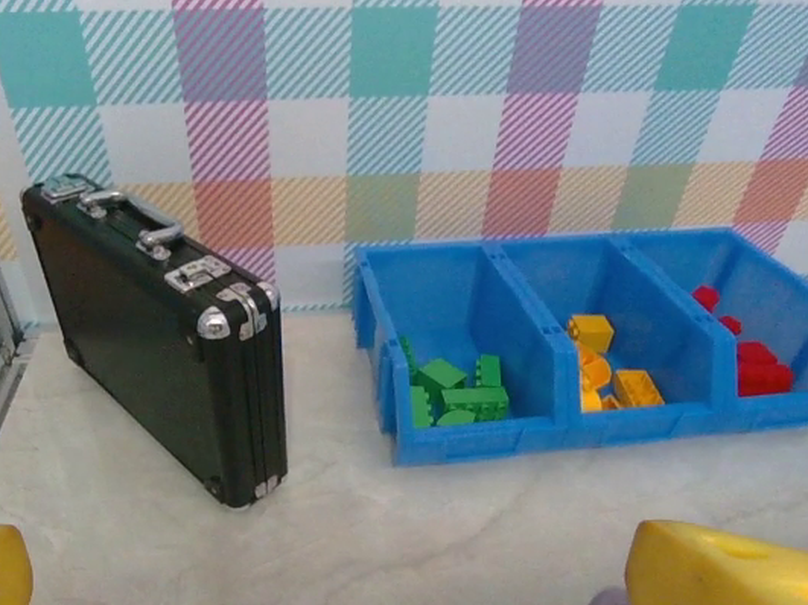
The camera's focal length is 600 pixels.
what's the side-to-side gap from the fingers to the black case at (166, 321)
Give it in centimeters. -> 10.8 to the left
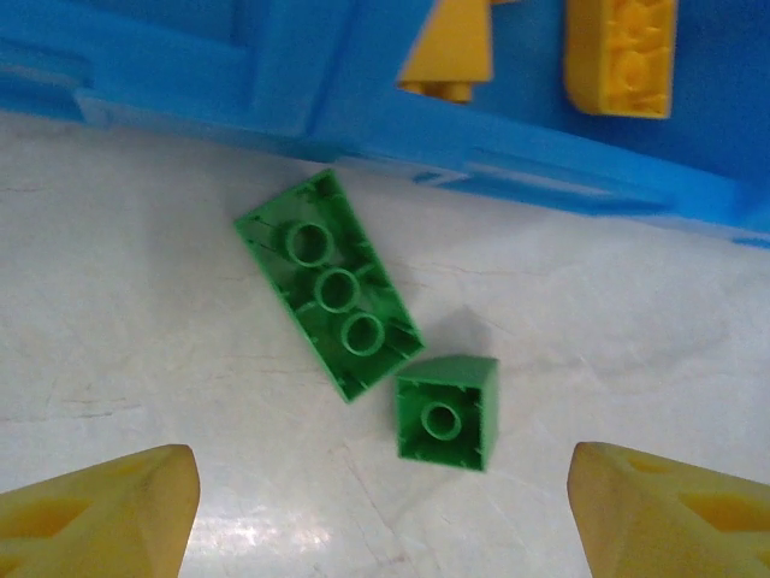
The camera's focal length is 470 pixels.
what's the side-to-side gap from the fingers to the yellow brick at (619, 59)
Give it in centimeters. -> 8.4 to the right
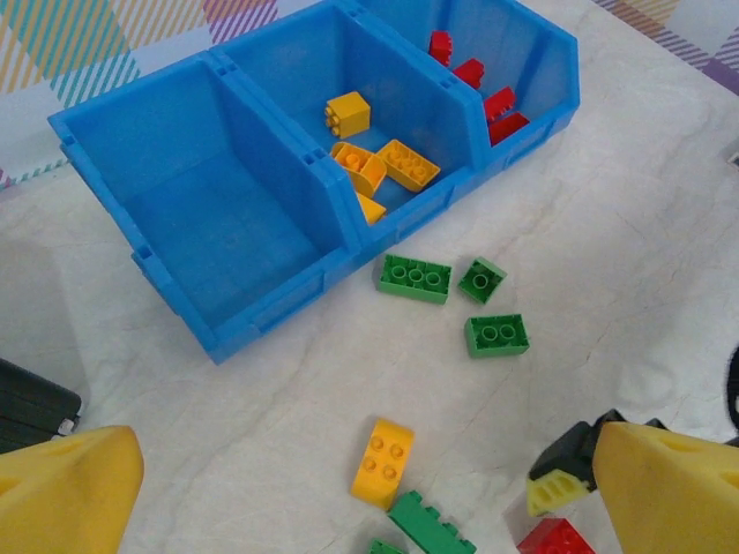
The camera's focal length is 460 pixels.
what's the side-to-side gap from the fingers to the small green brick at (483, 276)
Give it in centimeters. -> 11.1 to the right
